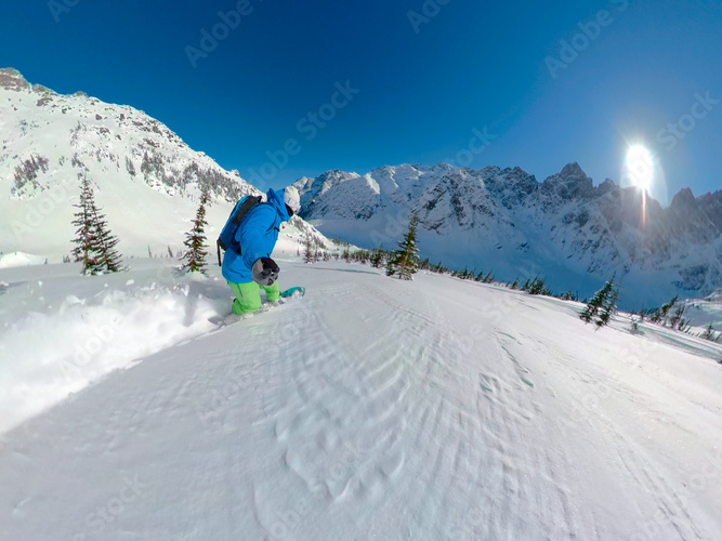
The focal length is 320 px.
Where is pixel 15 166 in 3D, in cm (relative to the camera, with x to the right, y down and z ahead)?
(-5304, -1600, 4945)

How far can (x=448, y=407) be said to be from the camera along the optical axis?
8.63ft

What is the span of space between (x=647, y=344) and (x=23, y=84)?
405ft

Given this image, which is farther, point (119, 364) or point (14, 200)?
point (14, 200)

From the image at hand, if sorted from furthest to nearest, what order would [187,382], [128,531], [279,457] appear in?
[187,382] > [279,457] > [128,531]

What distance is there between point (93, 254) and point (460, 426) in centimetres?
1640

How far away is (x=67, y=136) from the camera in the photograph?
5909cm

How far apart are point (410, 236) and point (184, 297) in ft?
44.2

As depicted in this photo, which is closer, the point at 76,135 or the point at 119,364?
the point at 119,364

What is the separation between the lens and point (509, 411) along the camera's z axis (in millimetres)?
2683

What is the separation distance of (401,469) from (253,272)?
10.6ft

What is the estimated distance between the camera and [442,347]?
3903mm

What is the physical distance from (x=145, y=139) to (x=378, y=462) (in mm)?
91332

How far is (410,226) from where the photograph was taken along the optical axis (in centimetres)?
1719

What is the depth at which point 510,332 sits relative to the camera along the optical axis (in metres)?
5.43

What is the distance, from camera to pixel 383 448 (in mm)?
2082

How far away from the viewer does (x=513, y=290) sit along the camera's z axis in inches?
912

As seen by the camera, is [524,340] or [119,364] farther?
[524,340]

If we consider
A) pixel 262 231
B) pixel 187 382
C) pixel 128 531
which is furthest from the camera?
pixel 262 231

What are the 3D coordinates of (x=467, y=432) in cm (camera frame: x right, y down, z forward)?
(78, 118, 234)

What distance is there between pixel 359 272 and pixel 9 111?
3576 inches

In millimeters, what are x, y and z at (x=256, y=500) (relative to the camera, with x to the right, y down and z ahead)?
(-520, 1156, 1610)

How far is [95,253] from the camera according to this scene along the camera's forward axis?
42.4 ft
